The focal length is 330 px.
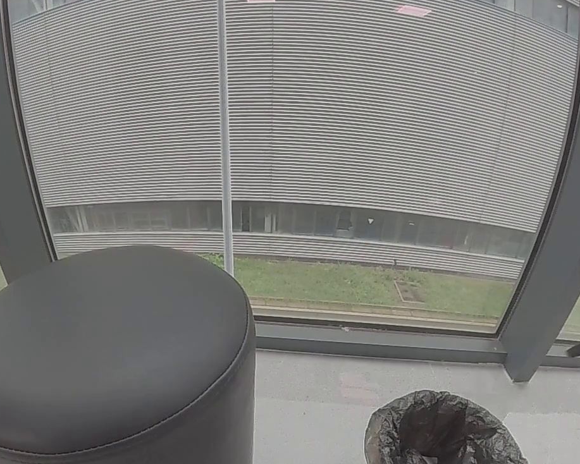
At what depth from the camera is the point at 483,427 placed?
1.352 feet

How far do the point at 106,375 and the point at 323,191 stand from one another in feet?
2.242

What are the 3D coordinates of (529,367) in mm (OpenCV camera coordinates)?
(697, 329, 783)

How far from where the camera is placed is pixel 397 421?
41.9cm

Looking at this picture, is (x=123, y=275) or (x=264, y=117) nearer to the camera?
(x=123, y=275)

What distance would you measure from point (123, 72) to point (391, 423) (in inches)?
35.15

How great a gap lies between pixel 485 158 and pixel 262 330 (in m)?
0.727

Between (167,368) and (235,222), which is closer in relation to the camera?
(167,368)

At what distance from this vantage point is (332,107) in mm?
749

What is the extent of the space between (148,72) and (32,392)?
74.4 cm

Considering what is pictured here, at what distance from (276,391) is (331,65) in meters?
0.753

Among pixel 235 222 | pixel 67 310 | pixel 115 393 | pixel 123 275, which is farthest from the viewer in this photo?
pixel 235 222

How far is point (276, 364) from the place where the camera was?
810 mm

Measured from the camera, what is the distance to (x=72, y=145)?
753mm

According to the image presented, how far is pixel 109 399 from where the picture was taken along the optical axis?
0.172 meters

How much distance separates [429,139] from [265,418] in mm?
740

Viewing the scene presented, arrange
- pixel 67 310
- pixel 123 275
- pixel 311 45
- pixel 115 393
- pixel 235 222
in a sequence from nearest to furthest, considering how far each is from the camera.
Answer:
pixel 115 393 → pixel 67 310 → pixel 123 275 → pixel 311 45 → pixel 235 222

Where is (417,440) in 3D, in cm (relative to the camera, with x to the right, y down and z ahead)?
(22.3, 32.3, 45.3)

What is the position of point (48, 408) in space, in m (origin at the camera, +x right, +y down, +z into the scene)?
(-0.158, 0.108, 0.156)

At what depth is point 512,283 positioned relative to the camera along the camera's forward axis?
883 mm

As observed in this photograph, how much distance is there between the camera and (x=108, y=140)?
2.486ft

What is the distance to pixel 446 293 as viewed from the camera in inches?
35.40
